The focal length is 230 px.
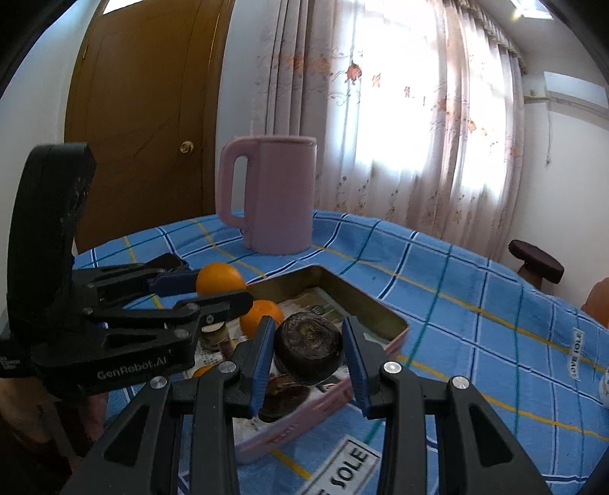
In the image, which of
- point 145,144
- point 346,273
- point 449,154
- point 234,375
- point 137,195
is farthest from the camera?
point 449,154

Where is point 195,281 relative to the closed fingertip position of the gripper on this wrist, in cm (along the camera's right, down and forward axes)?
(-8.9, -2.2, 3.9)

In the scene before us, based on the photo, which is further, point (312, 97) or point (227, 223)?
point (312, 97)

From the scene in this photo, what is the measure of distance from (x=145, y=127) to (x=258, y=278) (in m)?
0.93

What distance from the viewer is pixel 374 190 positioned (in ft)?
3.89

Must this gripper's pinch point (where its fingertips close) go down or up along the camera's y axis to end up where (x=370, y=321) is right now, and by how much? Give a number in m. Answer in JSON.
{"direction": "down", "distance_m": 0.031}

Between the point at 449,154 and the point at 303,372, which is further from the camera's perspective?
the point at 449,154

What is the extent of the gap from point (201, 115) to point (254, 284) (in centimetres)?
96.9

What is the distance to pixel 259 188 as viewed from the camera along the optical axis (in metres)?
0.39

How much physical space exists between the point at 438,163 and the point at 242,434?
145.4 centimetres

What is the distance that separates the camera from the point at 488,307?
11.11 inches

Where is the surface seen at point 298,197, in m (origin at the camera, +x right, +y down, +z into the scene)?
(-0.016, -0.114, 0.399)

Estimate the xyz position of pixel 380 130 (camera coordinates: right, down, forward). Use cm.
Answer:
(37.1, -66.8, 100.9)

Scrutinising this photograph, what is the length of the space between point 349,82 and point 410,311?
1.05 m

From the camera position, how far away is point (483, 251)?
64.29 inches

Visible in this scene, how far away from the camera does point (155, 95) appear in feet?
2.11

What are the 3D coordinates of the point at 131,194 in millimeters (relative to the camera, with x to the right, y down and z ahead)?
(-774, -301, 782)

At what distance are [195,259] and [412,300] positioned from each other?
365mm

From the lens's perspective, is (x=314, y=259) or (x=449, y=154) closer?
(x=314, y=259)

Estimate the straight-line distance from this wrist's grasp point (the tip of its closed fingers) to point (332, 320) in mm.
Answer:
152

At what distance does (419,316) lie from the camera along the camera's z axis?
11.34 inches

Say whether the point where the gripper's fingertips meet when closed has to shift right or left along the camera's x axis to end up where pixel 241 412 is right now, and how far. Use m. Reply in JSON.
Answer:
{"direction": "left", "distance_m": 0.023}

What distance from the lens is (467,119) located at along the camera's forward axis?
41.57 inches

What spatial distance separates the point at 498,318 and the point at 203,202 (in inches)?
44.95

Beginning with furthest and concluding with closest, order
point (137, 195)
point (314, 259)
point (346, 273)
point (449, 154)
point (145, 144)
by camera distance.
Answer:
point (449, 154) > point (137, 195) > point (145, 144) > point (314, 259) > point (346, 273)

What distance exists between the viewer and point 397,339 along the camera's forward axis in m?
0.19

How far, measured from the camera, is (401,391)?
64 millimetres
